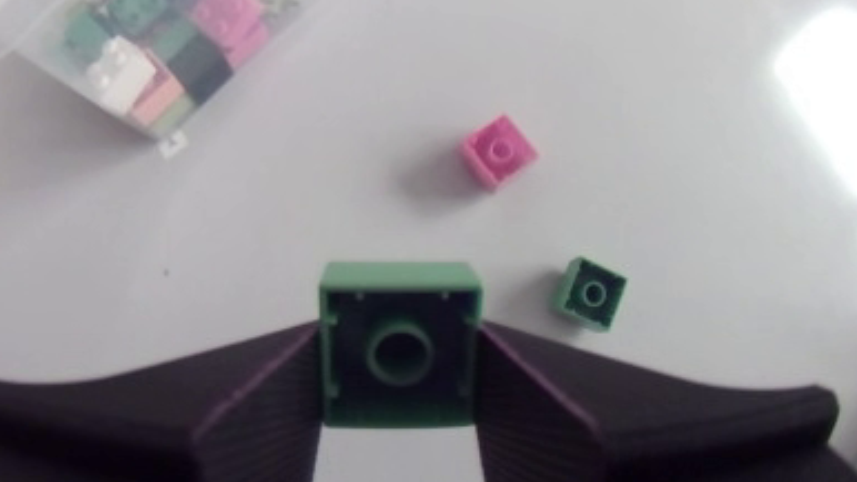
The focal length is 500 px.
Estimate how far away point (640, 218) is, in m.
0.285
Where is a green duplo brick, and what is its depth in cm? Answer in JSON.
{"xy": [402, 347], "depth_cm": 9.9}
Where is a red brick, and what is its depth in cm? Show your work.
Location: (498, 149)
Edges: (479, 129), (512, 174)
Apparent span = √((512 − 479)² + (174 − 129)²) = 56 px
True span ≈ 3.1 cm
Distance from the camera = focal length × true span ÷ apparent span = 500 × 3.1 ÷ 56 = 27.7 cm
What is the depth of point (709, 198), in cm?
28.8
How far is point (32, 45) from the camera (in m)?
0.154
